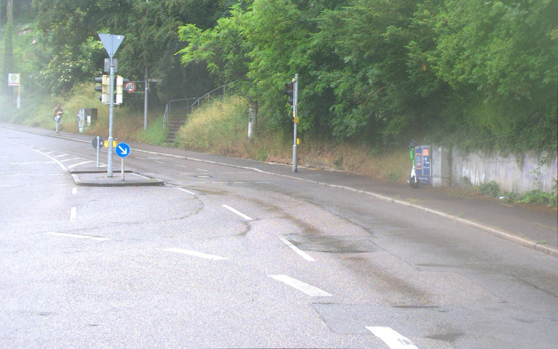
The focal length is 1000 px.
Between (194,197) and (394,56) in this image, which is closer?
(194,197)

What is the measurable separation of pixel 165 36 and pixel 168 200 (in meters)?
28.9

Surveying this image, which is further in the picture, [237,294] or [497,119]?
[497,119]

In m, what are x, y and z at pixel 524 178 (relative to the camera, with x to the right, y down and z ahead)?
(5.62, 0.17, 22.62)

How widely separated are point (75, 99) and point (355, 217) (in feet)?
162

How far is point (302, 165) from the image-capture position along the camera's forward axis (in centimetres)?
3365

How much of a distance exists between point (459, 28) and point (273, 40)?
14.8 meters

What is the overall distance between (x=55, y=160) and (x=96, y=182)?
417 inches

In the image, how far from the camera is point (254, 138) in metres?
41.7

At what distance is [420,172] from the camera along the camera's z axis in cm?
2875

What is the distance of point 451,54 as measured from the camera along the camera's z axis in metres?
23.8

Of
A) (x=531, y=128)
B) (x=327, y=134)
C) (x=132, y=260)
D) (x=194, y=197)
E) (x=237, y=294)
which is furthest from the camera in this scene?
(x=327, y=134)

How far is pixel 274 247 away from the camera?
14.5 m

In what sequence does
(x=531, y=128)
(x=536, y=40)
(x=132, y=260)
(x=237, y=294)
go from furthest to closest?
(x=531, y=128), (x=536, y=40), (x=132, y=260), (x=237, y=294)

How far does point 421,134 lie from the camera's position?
30716mm

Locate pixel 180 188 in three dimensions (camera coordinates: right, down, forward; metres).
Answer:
(-2.56, 0.45, 26.56)

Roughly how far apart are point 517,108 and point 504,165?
1.94 m

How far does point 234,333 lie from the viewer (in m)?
8.26

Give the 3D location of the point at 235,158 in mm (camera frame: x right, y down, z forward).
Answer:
(-1671, -509, 40003)

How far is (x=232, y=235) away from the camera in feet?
52.9

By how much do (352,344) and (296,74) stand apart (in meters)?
27.1

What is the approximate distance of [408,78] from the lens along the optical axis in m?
26.2

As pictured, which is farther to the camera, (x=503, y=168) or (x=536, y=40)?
(x=503, y=168)
